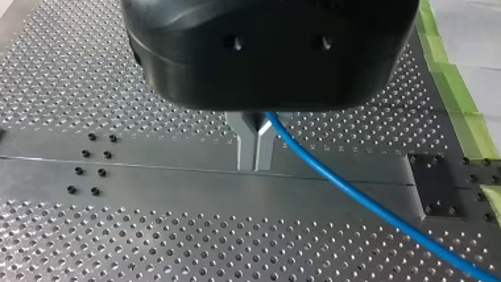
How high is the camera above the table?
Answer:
The camera is at 43.8 centimeters.
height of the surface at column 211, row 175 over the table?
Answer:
Its height is 0.0 centimeters.
